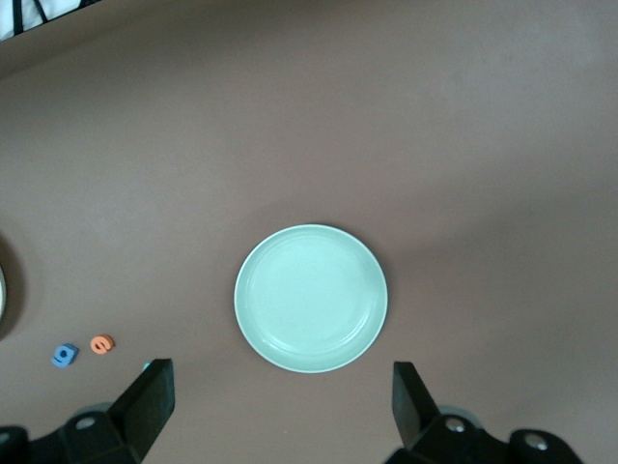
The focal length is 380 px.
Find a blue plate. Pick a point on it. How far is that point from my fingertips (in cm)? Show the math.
Where the fingertips would meet: at (286, 369), depth: about 16.4 cm
Blue plate: at (312, 299), depth: about 50.5 cm
Forward = object depth - fingertip depth = 50.5 - 16.4 = 34.1 cm
Right of the fingertips: about 1.2 cm
Down from the fingertips: about 2.9 cm
Distance = sqrt(forward^2 + right^2 + down^2) = sqrt(34.1^2 + 1.2^2 + 2.9^2) = 34.2 cm
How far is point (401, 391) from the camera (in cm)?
13.3
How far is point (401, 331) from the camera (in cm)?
51.4
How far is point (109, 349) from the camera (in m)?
0.52
